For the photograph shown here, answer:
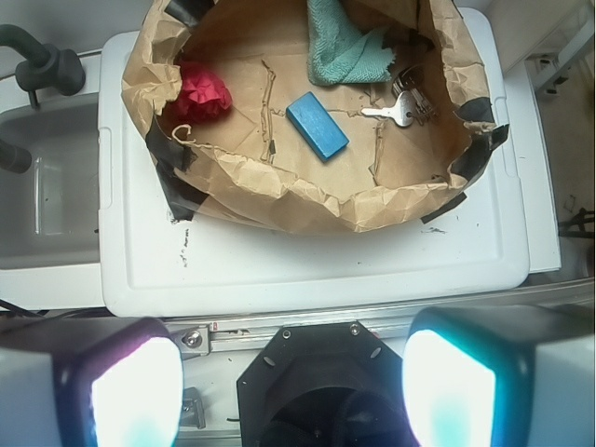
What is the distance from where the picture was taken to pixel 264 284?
0.933ft

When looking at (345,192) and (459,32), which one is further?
(345,192)

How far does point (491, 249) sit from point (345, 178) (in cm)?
15.4

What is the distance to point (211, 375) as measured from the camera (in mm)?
279

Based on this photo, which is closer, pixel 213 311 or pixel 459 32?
pixel 459 32

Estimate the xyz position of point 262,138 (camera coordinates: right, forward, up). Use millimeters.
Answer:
(-21, 299, 88)

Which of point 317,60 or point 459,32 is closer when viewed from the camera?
point 459,32

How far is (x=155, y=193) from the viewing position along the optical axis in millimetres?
294

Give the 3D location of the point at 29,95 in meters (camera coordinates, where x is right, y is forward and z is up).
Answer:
(-0.274, 0.303, 0.143)

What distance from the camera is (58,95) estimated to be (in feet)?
1.018

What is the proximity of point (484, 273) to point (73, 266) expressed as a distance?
0.397 metres

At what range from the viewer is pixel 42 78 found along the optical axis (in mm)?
276

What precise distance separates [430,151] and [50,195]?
0.385 metres

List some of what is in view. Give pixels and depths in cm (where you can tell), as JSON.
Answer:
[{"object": "blue block", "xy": [317, 126], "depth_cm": 28.5}, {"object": "paper basket", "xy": [280, 199]}]

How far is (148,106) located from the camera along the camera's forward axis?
19.1 cm

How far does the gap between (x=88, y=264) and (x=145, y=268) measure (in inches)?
2.39

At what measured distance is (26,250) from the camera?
299 millimetres

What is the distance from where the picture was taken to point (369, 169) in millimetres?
294
